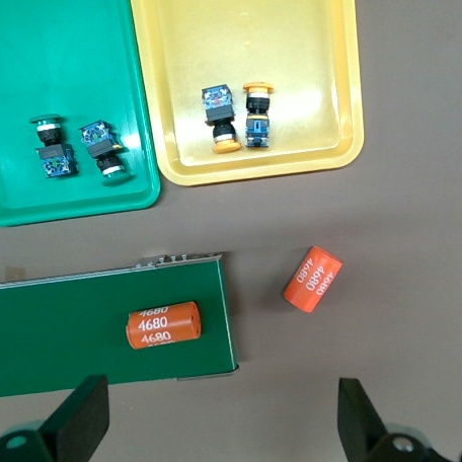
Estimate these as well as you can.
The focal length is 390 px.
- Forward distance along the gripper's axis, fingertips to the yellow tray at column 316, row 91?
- 37.1 cm more.
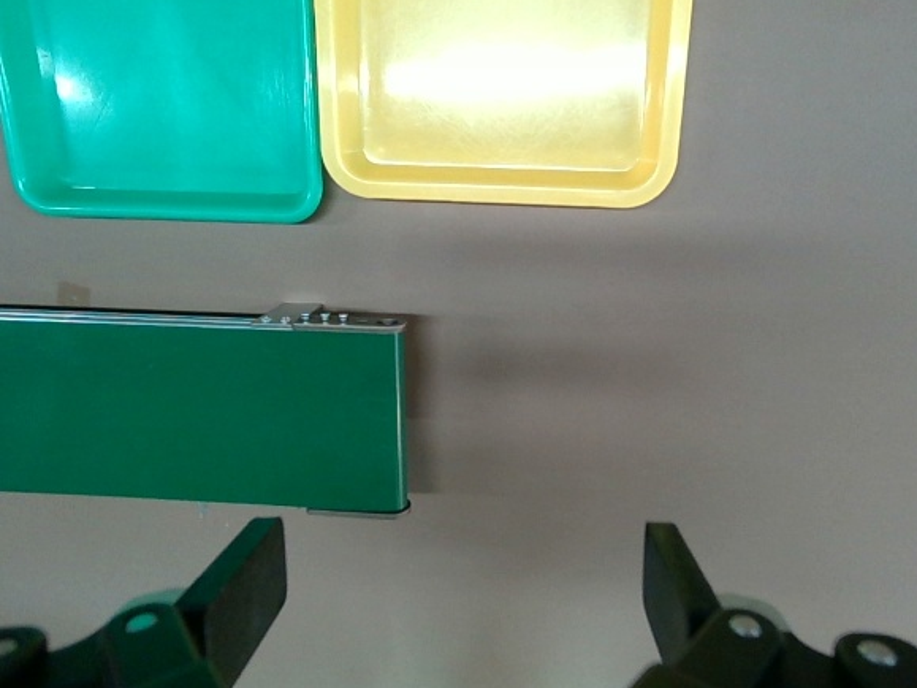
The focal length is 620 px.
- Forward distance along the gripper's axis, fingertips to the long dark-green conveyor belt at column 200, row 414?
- 31.0 cm more.
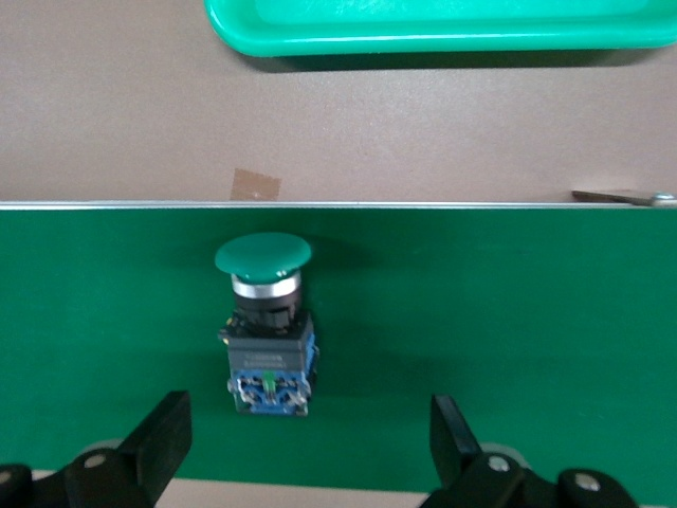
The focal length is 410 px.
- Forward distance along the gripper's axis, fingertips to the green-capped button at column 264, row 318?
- 0.8 cm more.
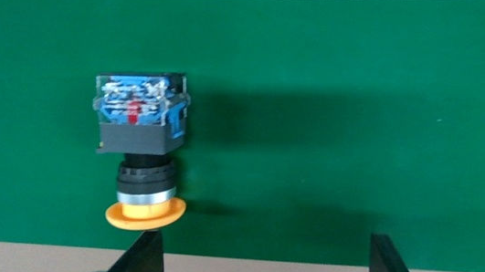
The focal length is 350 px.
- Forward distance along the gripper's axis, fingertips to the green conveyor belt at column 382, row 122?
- 2.5 cm more.
